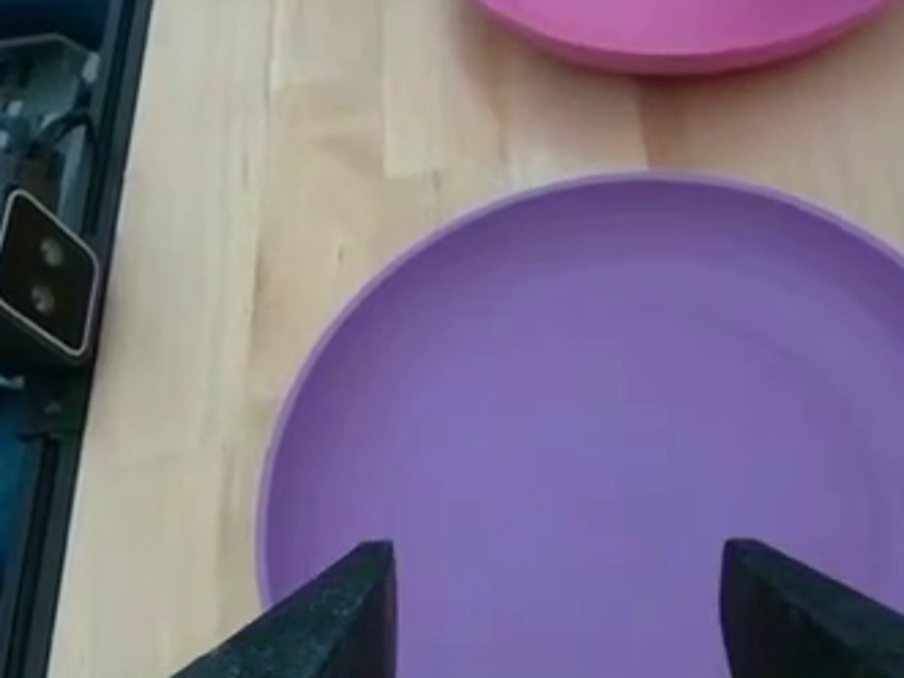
[INFO] required lateral move for the purple plate at (651, 370): right
[INFO] remaining stroke from the fingertips to the purple plate at (651, 370): 15.3 cm
